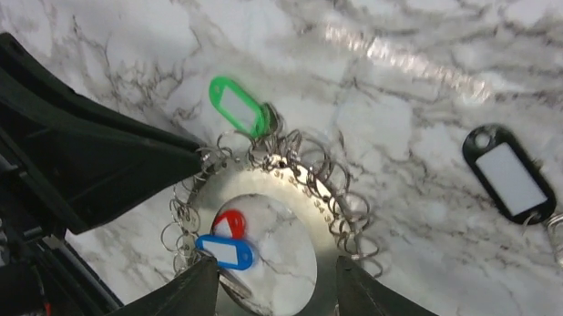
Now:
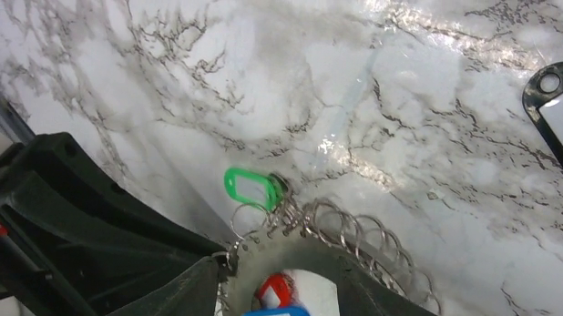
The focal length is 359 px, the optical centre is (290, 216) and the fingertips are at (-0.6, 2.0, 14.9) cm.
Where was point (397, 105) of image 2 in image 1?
[360, 152]
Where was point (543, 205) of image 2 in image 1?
[485, 240]
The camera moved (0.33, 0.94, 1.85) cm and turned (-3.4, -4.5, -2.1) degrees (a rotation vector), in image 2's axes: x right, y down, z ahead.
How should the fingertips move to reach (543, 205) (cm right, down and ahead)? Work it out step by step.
In image 1: (485, 240)
Lens distortion: small
With the camera's turn undone = (485, 240) rotated by (3.4, 4.5, 2.1) degrees = (522, 227)
Shift in y = 227 - 205 = 22 px
Pixels from centre = 227 - 216 = 11 px
Depth = (focal length × move down - pixels from centre × move ahead) / shift = (359 × 0.94 - 11 × 1.85) / 22 = (337.46 - 20.35) / 22 = 317.11 / 22 = 14.4 cm
Right of the camera ≈ 10.3 cm
Down from the camera ≈ -0.5 cm
From the fingertips = (right, down, depth) - fingertips = (10.3, -0.5, 14.4) - (-0.6, 2.0, 14.9) = (10.9, -2.5, -0.5) cm
Would the fingertips close on that exact spot? no
